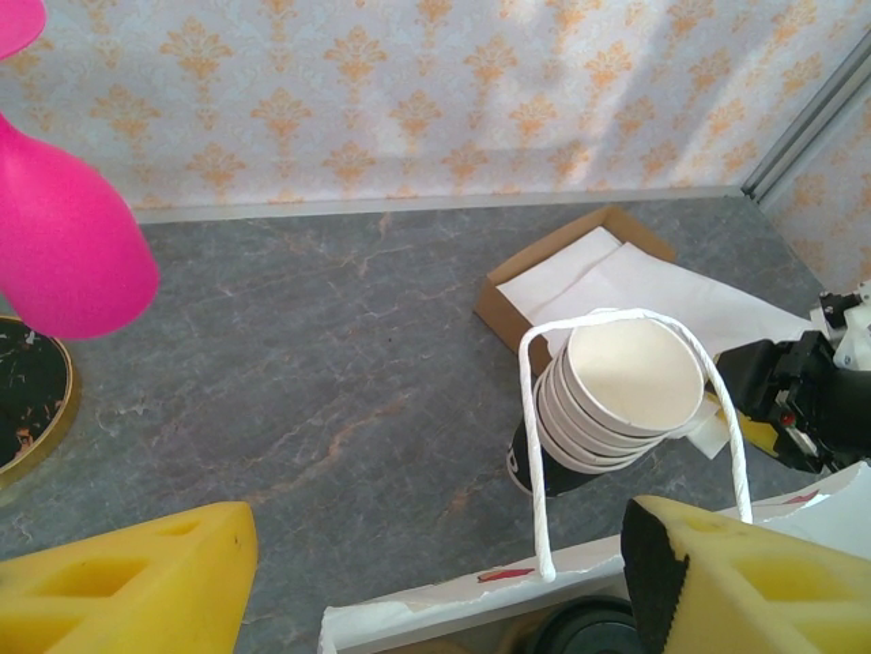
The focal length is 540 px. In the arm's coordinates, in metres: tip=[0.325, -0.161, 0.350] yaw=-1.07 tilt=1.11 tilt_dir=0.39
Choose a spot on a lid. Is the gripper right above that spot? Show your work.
Lid: pixel (599, 634)
Where the gripper would land: below the image
Offset right in the image ~ 0.127 m
Offset up in the image ~ 0.010 m
Image right, in the arm's axes = (cos(yaw), sin(yaw)) = (cos(-1.07), sin(-1.07)) = (0.480, -0.877)
Image up, in the arm's axes = (-sin(yaw), cos(yaw)) = (0.877, 0.480)
Move = offset right * image right + offset up * image up = 0.127 * (0.480, -0.877) + 0.010 * (0.877, 0.480) = (0.070, -0.107) m
Goal = tip + move = (0.325, -0.161) + (0.070, -0.107) = (0.395, -0.268) m
Distance to move = sqrt(0.070**2 + (-0.107)**2) = 0.128 m
Lined up (within 0.02 m)? 0.128 >= 0.02, so no
